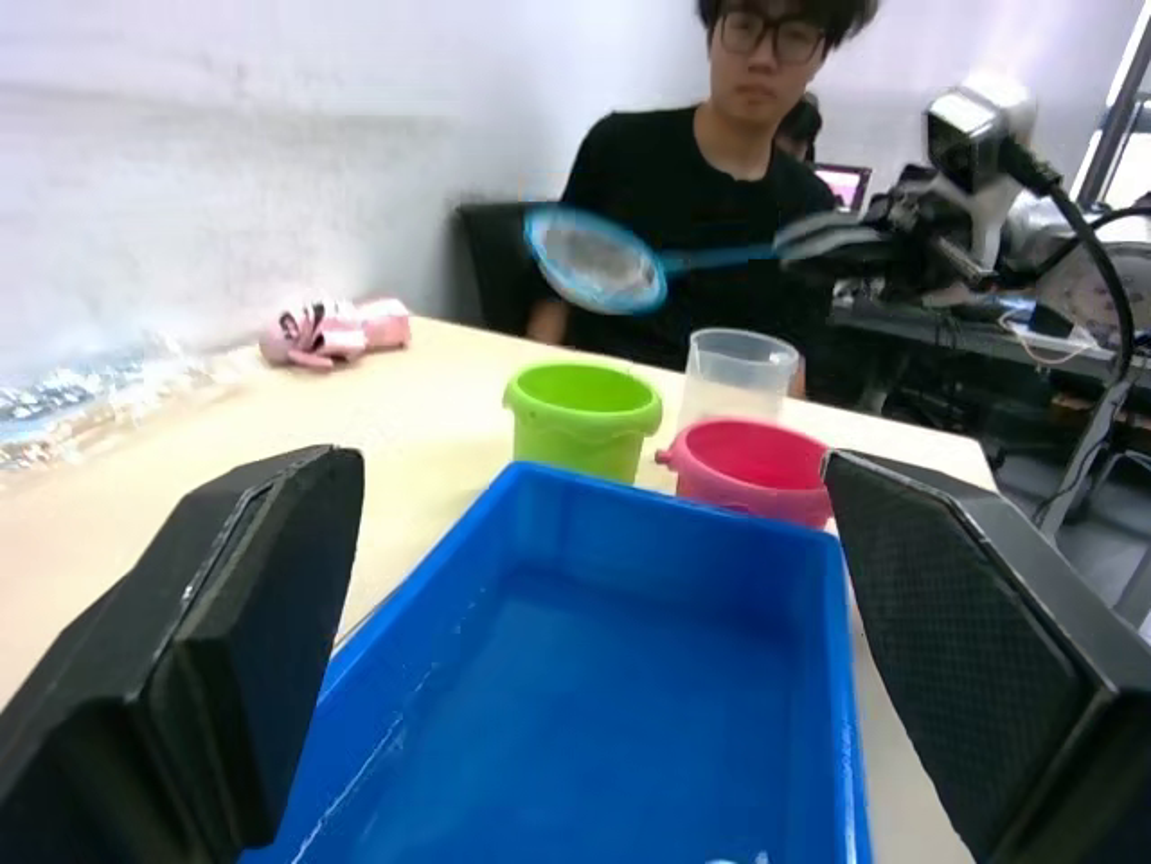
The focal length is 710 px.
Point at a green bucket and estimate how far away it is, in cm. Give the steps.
Location: (585, 418)
Edges: (503, 400), (653, 433)
Span in pixels = sqrt((653 - 503)**2 + (433 - 400)**2) = 154 px
Real span ~ 10.3 cm
Distance from the camera = focal length * real span / span in pixels = 710 * 10.3 / 154 = 47.5 cm
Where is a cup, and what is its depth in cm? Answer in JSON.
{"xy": [749, 386], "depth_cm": 45.0}
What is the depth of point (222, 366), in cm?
64.1
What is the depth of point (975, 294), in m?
0.386
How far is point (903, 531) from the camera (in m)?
0.077
